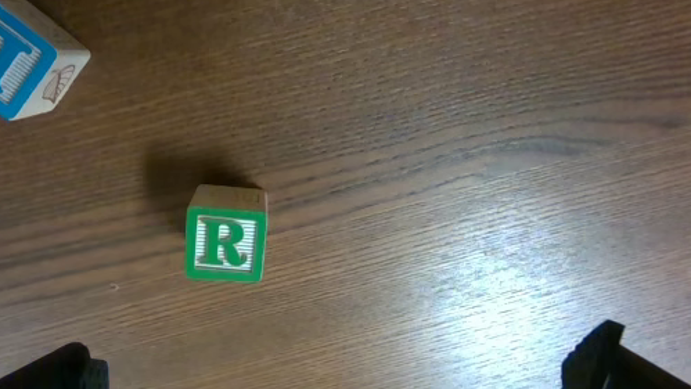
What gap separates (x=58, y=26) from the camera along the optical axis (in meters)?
0.16

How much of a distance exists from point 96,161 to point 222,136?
0.176ft

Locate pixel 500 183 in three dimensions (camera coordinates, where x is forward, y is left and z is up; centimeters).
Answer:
(21.9, -7.3, 0.5)

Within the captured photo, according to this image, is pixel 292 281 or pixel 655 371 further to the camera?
pixel 292 281

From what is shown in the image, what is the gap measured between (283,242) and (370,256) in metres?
0.04

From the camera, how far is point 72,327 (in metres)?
0.20

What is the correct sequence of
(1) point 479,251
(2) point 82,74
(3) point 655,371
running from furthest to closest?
(1) point 479,251, (2) point 82,74, (3) point 655,371

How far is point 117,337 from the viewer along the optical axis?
0.677 feet

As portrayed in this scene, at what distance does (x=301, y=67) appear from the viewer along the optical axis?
187mm

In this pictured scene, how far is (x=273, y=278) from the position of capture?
0.696 ft

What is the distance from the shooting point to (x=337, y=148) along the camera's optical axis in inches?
7.85

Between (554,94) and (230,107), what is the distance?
14.5 centimetres

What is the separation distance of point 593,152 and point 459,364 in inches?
5.06

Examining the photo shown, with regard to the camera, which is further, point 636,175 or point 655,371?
point 636,175

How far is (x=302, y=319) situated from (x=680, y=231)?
0.20 m

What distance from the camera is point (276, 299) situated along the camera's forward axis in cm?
21.6

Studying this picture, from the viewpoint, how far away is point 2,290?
0.19 metres

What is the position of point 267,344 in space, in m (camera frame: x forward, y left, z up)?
(0.222, 0.039, -0.075)

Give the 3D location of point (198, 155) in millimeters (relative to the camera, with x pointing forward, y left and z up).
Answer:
(189, 63, 17)

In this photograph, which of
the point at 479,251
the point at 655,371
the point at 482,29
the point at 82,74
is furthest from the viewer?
the point at 479,251

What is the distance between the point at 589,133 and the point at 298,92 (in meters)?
0.14

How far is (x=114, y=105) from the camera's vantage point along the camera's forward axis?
0.18 m

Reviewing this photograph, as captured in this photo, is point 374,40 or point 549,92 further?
point 549,92
